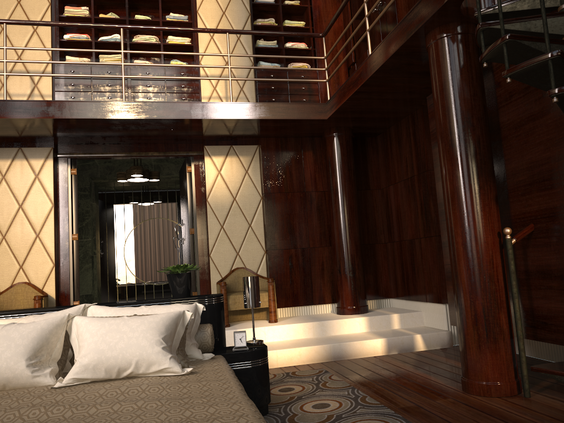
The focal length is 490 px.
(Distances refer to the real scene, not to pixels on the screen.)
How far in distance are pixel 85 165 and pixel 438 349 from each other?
4859mm

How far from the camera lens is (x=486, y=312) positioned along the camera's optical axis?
9.12ft

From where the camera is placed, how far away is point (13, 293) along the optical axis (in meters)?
4.51

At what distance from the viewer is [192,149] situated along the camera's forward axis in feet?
17.5

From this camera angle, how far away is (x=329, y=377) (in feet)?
11.3

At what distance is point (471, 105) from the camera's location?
9.55 ft

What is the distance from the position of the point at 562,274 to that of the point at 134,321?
7.24ft

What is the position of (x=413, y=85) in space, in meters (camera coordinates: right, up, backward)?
(1.08, 1.03, -4.01)

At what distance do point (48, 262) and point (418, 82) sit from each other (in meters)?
3.79

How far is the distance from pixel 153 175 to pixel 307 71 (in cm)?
223

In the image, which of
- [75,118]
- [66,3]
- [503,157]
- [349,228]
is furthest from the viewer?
[66,3]

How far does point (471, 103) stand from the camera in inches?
115

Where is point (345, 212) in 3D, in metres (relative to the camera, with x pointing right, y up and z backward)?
(0.64, -0.01, -4.99)

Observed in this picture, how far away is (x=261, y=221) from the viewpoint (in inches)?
207

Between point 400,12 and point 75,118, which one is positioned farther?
point 400,12

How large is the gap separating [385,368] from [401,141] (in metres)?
2.37

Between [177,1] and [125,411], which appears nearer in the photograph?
[125,411]

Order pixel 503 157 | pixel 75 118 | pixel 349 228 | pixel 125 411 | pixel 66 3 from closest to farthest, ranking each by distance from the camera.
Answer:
pixel 125 411
pixel 503 157
pixel 75 118
pixel 349 228
pixel 66 3

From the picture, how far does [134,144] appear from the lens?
17.0 ft

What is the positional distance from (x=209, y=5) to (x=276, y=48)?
879 millimetres

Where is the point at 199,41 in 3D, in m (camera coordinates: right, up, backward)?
(-0.91, 1.87, -5.36)

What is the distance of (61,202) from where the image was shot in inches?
195

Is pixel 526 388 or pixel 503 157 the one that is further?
pixel 503 157
